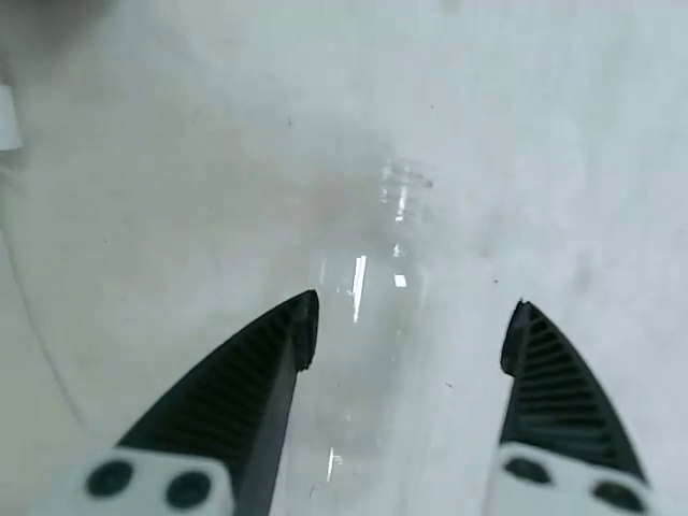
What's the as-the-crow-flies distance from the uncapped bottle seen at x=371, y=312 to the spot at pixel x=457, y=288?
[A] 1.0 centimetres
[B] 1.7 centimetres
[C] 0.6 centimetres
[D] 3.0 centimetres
D
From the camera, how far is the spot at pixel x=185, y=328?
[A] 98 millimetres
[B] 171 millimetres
B
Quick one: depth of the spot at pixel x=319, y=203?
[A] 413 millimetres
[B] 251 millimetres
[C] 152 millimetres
C
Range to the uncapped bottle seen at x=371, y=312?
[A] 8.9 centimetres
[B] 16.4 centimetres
B
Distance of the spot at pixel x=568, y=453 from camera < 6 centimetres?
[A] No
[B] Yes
A
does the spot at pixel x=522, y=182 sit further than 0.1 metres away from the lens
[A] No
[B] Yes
B
